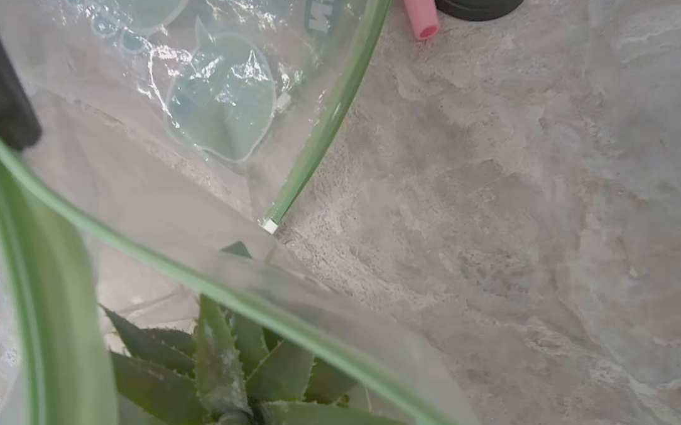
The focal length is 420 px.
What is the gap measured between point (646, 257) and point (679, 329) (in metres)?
0.059

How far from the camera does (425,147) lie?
0.409 m

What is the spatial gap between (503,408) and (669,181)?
0.246 meters

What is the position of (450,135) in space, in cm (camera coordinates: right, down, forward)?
(9.6, -6.2, 41.5)

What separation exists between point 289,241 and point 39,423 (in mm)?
295

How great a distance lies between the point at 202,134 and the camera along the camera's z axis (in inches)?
15.19

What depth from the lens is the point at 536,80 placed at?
445mm

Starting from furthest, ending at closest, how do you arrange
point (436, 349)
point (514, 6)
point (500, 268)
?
point (514, 6) > point (500, 268) > point (436, 349)

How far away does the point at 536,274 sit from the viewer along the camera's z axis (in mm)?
382

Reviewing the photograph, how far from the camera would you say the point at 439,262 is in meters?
0.375

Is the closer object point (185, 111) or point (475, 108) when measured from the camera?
point (185, 111)

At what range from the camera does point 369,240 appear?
373 millimetres

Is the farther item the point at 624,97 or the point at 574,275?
the point at 624,97

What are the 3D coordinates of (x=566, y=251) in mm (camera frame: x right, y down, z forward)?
(189, 35, 393)

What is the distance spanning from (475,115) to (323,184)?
155mm

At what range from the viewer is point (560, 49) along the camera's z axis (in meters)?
0.460

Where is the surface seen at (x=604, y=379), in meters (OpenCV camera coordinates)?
(0.208, 0.127, 0.361)

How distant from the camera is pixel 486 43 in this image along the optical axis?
453 millimetres

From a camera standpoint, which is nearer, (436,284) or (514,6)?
(436,284)

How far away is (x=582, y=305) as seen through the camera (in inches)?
14.91

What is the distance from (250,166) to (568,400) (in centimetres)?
31.8

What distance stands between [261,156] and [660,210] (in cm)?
35.2

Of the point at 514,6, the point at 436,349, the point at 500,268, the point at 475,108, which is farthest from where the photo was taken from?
the point at 514,6
